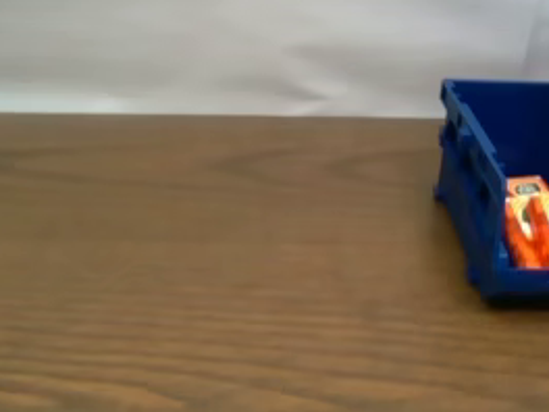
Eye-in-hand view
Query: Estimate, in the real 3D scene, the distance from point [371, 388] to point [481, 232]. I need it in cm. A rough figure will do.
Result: 11 centimetres
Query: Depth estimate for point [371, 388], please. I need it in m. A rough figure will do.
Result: 0.33 metres
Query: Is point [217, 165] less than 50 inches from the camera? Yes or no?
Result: yes
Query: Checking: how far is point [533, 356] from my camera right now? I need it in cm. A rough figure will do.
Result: 35 centimetres
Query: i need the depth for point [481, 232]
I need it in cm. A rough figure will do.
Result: 38 centimetres
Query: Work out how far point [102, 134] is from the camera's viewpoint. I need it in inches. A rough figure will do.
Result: 23 inches
